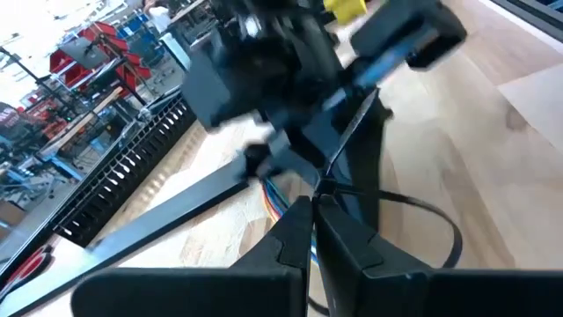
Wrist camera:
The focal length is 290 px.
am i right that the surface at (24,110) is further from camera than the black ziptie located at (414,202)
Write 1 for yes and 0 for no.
1
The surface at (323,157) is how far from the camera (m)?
0.2
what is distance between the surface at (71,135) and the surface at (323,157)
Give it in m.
4.0
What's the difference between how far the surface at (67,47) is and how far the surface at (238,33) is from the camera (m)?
3.2
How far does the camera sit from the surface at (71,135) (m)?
3.3
